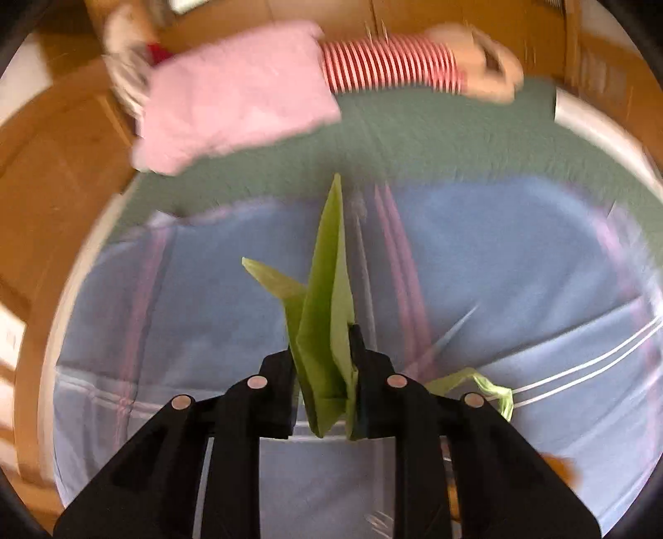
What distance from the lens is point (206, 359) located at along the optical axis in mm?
231

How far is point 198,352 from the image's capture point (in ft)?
0.78

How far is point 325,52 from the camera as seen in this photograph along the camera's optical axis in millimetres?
512

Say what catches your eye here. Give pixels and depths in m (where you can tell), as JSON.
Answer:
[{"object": "pink pillow", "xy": [236, 91], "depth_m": 0.447}, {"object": "blue striped blanket", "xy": [477, 257], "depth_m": 0.233}, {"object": "green sheet", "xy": [414, 137], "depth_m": 0.385}, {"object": "folded green napkin", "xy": [327, 299]}]

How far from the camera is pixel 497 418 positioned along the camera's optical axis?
0.05 m

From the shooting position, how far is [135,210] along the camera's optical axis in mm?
463

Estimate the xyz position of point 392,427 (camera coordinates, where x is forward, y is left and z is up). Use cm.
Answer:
(6.5, -1.9, -4.8)

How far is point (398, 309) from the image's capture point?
0.22 m

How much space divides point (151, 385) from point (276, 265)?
0.21 meters

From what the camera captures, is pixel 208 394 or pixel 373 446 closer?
pixel 373 446

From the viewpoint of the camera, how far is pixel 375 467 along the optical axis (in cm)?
15.2

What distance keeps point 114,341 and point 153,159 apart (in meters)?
0.46

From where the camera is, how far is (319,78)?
489mm

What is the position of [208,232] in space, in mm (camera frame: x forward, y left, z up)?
(339, 174, 54)

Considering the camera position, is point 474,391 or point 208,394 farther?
point 208,394

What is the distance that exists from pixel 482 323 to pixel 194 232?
389mm

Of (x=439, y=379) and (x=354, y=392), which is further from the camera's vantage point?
(x=439, y=379)

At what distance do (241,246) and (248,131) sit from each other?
30.4cm
